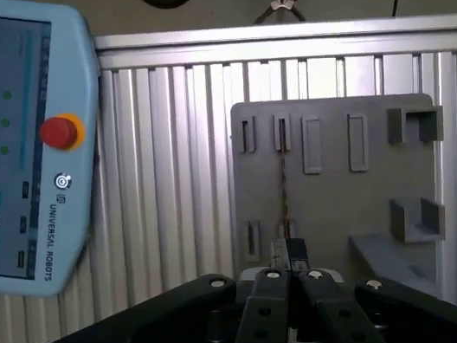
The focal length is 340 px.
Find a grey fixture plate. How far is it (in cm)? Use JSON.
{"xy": [344, 193], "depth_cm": 35.4}
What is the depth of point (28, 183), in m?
0.344
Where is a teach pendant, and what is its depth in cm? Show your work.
Pixel: (33, 141)
Edge pixels: (39, 3), (39, 295)
Size in pixels = 295 - 3 = 292 px
Actual size: about 29.3 cm
Distance from the camera = focal length * actual size / size in pixels = 340 * 29.3 / 292 = 34.1 cm
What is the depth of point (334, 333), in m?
0.083
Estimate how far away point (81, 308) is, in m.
0.378
